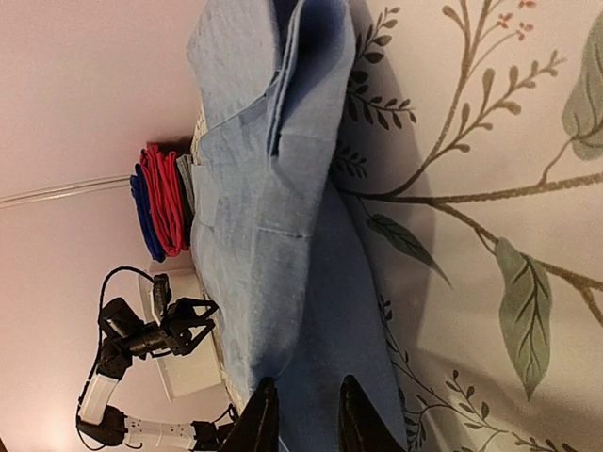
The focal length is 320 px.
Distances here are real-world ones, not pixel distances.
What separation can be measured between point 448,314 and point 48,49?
0.433 m

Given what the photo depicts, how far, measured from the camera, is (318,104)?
94 millimetres

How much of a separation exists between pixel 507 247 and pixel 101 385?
0.733 metres

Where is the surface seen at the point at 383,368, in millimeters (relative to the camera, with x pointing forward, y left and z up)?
(105, -29, -52)

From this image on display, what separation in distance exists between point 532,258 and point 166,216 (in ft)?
2.283

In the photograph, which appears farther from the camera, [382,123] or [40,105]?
[40,105]

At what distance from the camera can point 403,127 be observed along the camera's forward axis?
0.297 feet

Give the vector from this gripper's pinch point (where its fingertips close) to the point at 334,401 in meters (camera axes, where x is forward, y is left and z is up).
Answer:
(0.007, -0.010, -0.009)

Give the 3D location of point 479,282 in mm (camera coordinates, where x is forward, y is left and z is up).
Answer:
(73, -45, -15)

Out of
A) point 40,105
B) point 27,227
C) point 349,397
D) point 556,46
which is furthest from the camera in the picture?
point 27,227

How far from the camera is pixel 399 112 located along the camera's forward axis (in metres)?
0.091

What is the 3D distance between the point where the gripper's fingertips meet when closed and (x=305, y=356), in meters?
0.012

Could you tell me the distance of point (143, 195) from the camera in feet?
2.094

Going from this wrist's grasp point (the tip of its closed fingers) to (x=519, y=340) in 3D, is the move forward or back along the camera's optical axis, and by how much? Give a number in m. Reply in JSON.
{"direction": "back", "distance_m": 0.031}

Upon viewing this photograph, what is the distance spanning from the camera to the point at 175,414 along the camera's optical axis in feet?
2.959

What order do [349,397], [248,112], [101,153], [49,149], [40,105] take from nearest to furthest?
1. [349,397]
2. [248,112]
3. [40,105]
4. [49,149]
5. [101,153]

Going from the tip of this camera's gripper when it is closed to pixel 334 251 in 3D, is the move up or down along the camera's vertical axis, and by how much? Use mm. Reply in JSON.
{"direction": "up", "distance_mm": 43}

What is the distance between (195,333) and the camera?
59.6 centimetres

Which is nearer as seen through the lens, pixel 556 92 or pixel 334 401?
pixel 556 92

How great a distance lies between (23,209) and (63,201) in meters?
0.157

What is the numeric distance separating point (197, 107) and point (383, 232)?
528mm

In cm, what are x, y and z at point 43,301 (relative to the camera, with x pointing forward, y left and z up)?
(76.7, 82.2, -24.5)

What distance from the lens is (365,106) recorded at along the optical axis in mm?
106

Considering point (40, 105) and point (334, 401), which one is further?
point (40, 105)

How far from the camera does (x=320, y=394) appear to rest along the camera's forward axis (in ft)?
0.329

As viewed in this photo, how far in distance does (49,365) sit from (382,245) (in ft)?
3.804

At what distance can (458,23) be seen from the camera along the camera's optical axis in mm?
63
